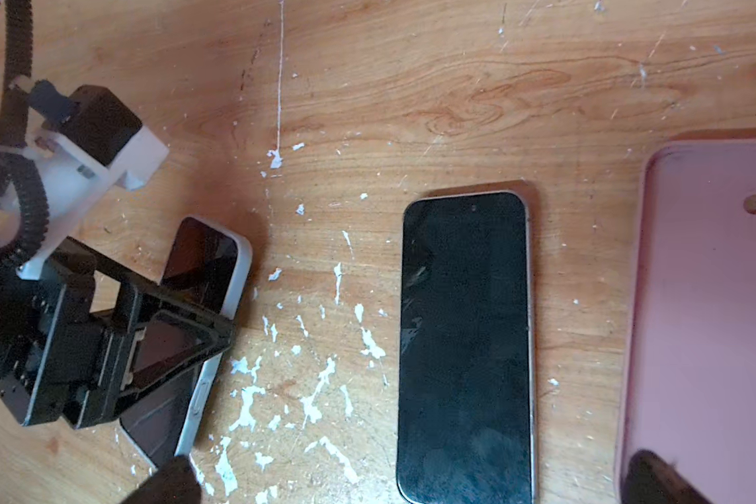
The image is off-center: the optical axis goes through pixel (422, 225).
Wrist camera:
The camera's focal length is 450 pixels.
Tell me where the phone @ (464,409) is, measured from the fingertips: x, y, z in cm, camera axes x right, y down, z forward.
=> 2.7, 3.6, 12.4
